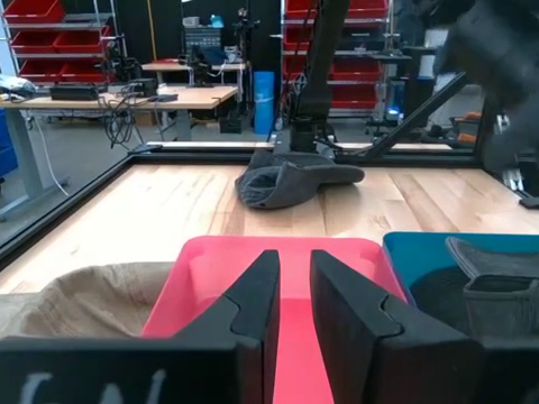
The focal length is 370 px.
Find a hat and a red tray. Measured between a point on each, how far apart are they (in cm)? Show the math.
Hat: at (280, 181), depth ≈ 56.2 cm
Red tray: at (216, 257), depth ≈ 36.6 cm
Gap across the image ≈ 11.6 cm
Depth gap = 56.2 - 36.6 = 19.6 cm
Straight-line distance = √(gap across the image² + depth gap²) = √(11.6² + 19.6²) = 22.8 cm
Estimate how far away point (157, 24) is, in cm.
473.5
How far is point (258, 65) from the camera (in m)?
4.61
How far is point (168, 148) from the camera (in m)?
0.85
